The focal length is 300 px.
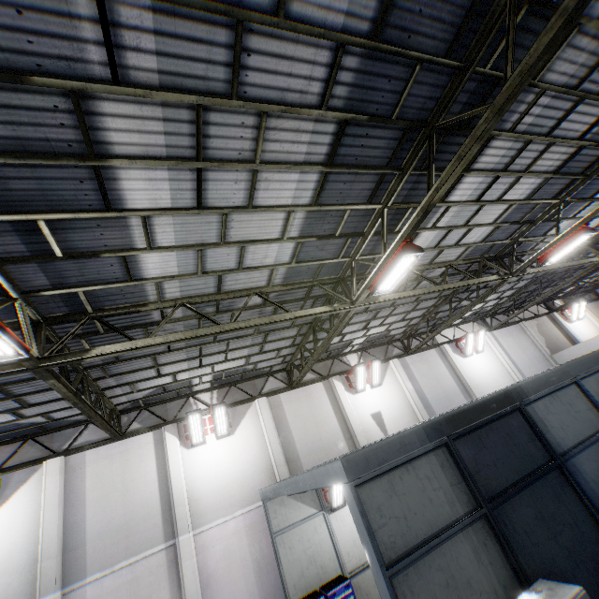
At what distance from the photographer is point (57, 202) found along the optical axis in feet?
15.0

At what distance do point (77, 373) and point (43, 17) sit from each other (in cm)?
829

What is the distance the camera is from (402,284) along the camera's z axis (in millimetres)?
11609

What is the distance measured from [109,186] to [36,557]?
40.7 feet

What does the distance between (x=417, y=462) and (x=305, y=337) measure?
26.2 feet

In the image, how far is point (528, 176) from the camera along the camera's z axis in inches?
333

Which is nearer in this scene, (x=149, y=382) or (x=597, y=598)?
(x=597, y=598)

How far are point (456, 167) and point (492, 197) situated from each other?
14.8 ft

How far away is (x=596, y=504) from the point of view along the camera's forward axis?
516 centimetres

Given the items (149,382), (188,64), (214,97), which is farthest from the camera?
(149,382)

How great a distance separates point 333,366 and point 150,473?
9456 millimetres

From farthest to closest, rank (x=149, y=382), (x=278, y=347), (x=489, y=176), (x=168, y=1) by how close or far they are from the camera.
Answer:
(x=278, y=347) > (x=149, y=382) > (x=489, y=176) > (x=168, y=1)

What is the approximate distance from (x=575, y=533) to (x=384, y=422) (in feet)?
35.0

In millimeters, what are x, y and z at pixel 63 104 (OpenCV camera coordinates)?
(-2863, -2364, 3629)

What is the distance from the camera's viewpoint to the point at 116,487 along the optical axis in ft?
36.3

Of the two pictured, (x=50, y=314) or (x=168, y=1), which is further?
(x=50, y=314)

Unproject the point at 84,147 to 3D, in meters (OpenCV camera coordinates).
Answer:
(-2.93, -2.07, 4.09)

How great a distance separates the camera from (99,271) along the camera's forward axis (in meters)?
5.97

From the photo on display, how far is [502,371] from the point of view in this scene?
62.8ft

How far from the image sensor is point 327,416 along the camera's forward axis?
14.6 m

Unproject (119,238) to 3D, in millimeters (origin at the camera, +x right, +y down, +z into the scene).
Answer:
(-3297, -1122, 5480)

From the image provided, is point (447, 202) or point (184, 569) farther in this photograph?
point (184, 569)

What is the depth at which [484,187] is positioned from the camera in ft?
26.8
